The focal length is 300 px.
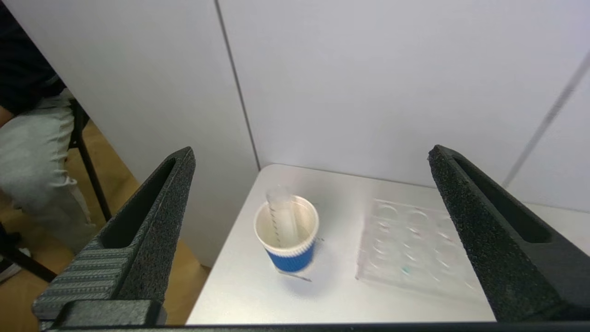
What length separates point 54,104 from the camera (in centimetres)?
119.3

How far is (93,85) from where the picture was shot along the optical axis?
0.589 meters

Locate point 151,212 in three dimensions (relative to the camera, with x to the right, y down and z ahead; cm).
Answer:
(-4.1, 1.4, 8.6)

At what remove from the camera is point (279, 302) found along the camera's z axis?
39.8cm

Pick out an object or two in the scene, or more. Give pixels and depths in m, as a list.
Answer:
- seated person (32, 151): 0.992 m
- empty tube (282, 215): 0.394 m

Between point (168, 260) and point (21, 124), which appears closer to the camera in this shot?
point (168, 260)

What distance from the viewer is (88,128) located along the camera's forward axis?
220.0cm

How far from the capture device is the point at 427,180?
0.488m

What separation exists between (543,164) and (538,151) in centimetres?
2.6

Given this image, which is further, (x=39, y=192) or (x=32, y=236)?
(x=32, y=236)

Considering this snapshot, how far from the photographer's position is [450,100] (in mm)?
375

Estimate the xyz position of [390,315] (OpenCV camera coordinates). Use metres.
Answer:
(0.124, 0.191, 0.373)

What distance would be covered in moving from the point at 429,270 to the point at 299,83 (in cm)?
31.0

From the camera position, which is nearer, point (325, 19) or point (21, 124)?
point (325, 19)

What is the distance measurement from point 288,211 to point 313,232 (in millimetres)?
50

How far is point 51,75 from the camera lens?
1.139m

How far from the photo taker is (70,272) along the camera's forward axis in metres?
0.067

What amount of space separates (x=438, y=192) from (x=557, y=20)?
27.5 centimetres
